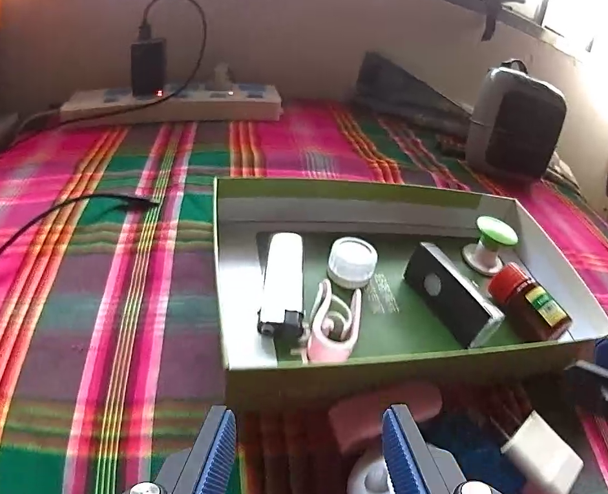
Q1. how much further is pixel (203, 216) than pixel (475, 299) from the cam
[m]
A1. about 0.071m

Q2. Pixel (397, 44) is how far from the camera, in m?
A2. about 0.509m

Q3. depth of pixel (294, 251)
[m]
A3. about 0.236m

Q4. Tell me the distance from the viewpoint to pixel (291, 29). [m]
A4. about 0.481m

